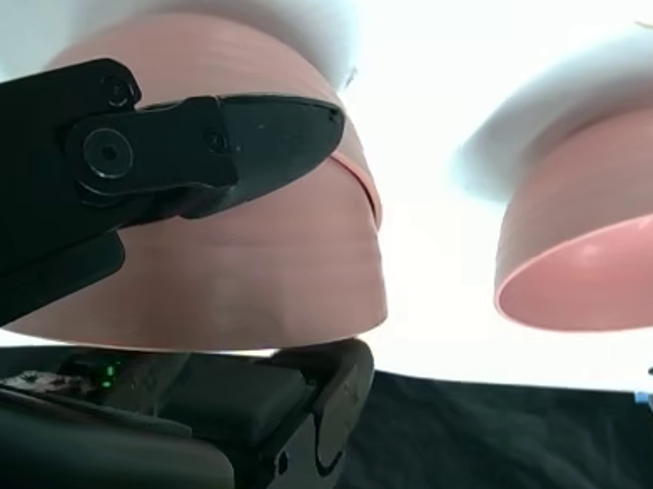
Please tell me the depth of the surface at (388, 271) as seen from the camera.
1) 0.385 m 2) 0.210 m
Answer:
1
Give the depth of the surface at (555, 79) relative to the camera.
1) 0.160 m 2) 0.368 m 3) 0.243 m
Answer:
3
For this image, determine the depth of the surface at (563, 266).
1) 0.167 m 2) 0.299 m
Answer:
2
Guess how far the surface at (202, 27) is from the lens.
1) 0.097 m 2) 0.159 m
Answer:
2
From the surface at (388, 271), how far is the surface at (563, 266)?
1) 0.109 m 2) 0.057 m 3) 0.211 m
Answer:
1
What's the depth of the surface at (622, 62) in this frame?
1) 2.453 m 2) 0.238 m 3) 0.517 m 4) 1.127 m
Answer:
2
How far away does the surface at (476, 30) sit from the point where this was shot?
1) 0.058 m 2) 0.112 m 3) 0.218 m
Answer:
3
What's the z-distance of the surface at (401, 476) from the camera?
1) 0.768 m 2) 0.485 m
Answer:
1
